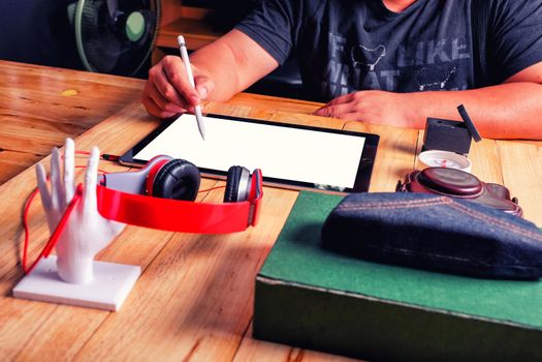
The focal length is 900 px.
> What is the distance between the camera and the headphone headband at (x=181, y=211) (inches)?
30.6in
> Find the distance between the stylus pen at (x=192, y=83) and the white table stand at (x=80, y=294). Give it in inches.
19.4in
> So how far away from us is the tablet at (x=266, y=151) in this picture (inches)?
44.1in
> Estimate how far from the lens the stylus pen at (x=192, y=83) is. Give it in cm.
122.3cm
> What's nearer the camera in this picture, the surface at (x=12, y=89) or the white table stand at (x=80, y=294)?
the white table stand at (x=80, y=294)
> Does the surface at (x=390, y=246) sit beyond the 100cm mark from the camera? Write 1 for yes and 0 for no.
0
